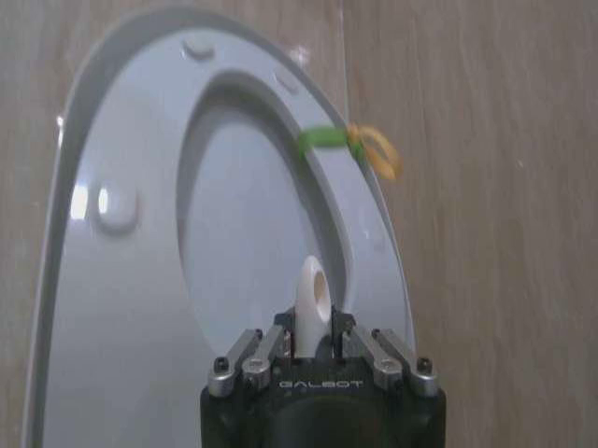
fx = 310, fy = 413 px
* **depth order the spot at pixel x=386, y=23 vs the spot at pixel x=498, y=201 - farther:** the spot at pixel x=386, y=23
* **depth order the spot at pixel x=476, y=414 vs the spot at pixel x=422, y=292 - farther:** the spot at pixel x=422, y=292
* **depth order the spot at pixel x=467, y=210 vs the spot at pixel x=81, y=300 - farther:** the spot at pixel x=467, y=210
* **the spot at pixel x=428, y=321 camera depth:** 0.644 m
